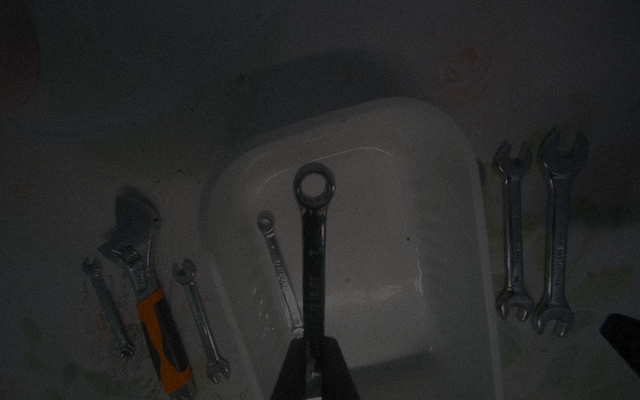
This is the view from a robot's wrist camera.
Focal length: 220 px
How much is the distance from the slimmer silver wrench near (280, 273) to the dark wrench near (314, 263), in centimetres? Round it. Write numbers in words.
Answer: Thirteen centimetres
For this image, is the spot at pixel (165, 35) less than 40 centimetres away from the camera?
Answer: Yes
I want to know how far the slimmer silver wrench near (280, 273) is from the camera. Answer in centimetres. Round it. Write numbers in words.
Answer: Twenty centimetres
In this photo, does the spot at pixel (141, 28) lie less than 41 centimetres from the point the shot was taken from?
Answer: Yes
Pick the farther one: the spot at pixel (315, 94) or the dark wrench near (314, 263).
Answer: The spot at pixel (315, 94)
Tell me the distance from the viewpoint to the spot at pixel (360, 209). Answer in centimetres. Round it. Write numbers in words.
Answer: Nineteen centimetres
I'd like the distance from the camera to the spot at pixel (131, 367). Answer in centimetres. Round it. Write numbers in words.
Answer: Twenty-three centimetres
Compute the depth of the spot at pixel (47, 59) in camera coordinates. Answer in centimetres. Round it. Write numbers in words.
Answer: Eighteen centimetres
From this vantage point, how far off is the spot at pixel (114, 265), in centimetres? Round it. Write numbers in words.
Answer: Twenty-one centimetres
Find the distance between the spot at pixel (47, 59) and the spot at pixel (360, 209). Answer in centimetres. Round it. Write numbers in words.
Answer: Twenty-seven centimetres
